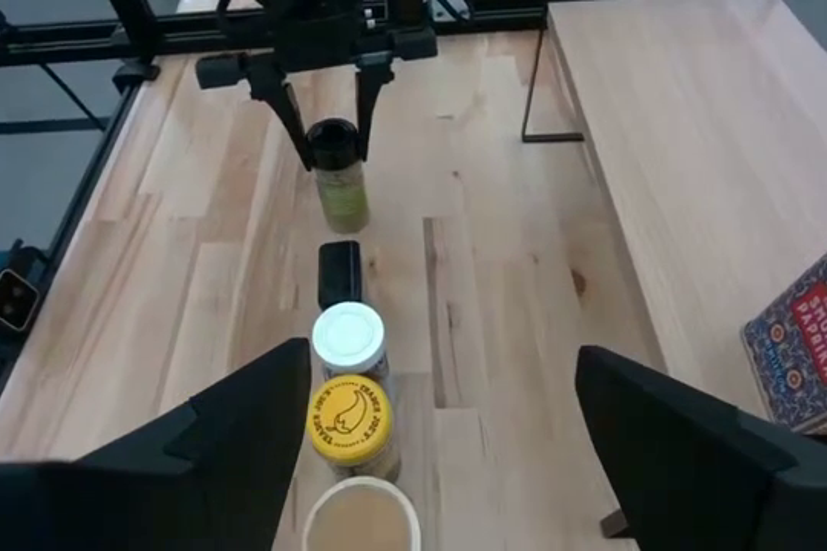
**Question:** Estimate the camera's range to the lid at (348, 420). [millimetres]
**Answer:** 273

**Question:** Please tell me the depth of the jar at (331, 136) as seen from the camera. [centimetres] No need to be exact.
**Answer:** 41

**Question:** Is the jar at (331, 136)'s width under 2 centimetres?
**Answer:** No.

